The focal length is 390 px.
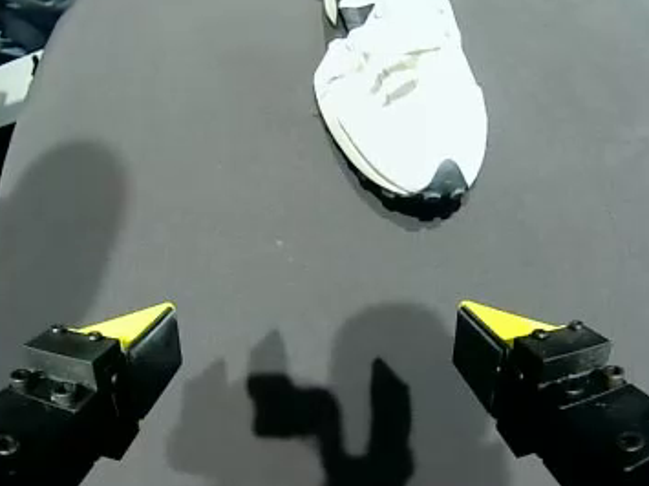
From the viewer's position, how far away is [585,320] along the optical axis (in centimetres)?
21.9

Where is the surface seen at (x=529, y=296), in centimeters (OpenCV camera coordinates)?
(13.2, 4.0, 22.7)

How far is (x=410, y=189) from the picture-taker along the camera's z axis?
0.21m

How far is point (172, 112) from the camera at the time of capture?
28.1 centimetres

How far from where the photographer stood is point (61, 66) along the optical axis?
30.8cm

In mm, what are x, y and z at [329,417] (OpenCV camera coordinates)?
(3, 101, 207)

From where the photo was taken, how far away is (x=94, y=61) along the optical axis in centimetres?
30.8

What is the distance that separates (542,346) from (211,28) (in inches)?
14.40

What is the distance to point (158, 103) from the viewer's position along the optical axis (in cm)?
28.5

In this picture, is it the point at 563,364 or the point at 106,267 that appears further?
the point at 106,267

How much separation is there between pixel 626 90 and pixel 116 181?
19.12 inches

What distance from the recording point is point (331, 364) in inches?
8.57

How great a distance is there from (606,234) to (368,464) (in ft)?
0.76

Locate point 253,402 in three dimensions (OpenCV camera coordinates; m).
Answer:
(-0.040, 0.094, 0.210)

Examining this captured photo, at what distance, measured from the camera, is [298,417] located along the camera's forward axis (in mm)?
207

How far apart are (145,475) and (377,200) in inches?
9.29

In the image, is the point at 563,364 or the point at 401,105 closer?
the point at 563,364

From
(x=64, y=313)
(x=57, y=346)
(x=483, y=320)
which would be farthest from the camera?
(x=64, y=313)

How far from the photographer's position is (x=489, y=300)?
228mm

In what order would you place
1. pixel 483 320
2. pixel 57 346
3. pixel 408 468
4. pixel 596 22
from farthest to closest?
1. pixel 596 22
2. pixel 408 468
3. pixel 483 320
4. pixel 57 346

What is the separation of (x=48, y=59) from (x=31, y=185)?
173 mm

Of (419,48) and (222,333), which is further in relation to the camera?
(222,333)
